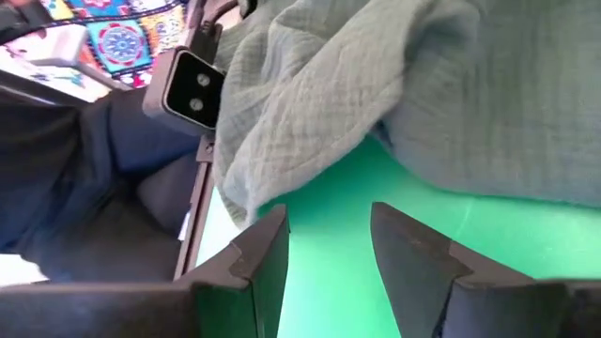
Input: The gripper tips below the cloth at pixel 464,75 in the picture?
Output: Yes
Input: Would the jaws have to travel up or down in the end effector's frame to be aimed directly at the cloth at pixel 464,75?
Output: Up
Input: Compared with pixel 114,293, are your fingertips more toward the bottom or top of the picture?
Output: Top
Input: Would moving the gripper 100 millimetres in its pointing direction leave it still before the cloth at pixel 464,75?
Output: No
